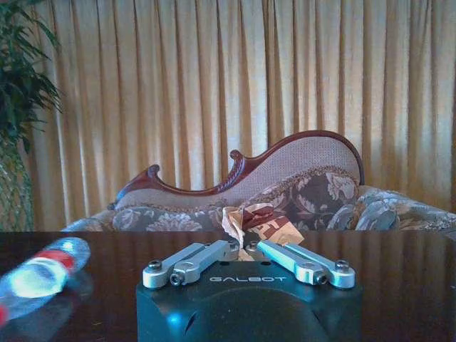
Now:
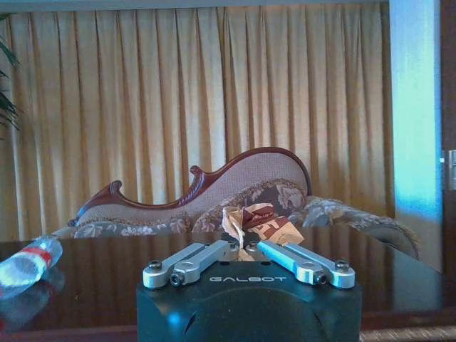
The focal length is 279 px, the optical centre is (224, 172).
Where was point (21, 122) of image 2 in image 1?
[64, 104]
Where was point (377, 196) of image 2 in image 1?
[440, 187]
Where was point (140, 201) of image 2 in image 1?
[177, 186]
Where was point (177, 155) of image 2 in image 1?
[216, 138]
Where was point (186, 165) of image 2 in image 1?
[225, 149]
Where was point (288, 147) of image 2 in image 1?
[337, 131]
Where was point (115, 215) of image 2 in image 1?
[152, 200]
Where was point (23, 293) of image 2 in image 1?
[41, 308]
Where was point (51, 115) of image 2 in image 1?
[92, 98]
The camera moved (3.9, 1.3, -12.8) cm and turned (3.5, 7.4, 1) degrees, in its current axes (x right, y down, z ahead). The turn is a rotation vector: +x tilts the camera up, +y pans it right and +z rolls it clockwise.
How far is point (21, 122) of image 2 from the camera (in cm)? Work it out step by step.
In image 1: (64, 104)
Lens distortion: small
Without the rotation = (64, 104) rotated by (-3.5, -7.4, -1) degrees = (13, 120)
Disparity in x = 13 − 21 = -8 px, too small to triangulate
Estimated depth ≈ 243.4 cm
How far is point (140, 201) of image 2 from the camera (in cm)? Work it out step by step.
In image 1: (177, 186)
Lens distortion: small
Without the rotation = (177, 186) rotated by (-3.5, -7.4, -1) degrees = (139, 205)
Disparity in y = 205 − 201 = 4 px, too small to triangulate
Estimated depth ≈ 250.6 cm
